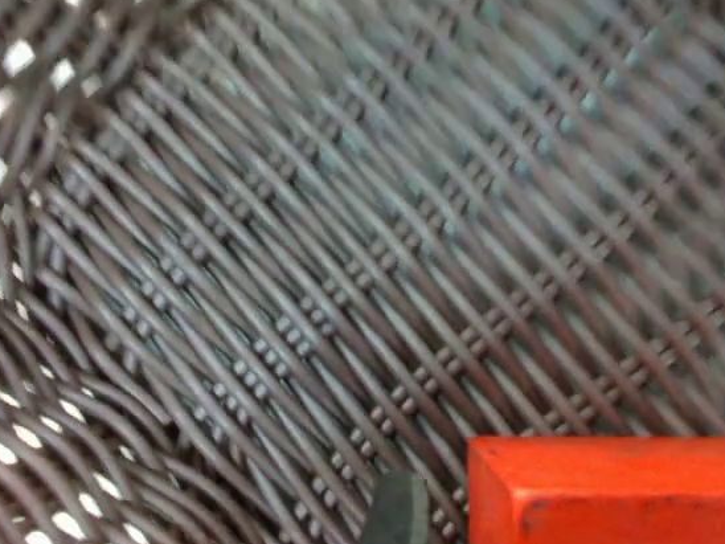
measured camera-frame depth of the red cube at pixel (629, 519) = 95 mm
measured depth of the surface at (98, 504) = 130 mm
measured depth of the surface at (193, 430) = 145 mm
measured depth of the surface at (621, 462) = 115 mm
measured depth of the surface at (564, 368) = 144 mm
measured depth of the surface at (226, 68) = 148 mm
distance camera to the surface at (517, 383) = 145 mm
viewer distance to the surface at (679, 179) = 145 mm
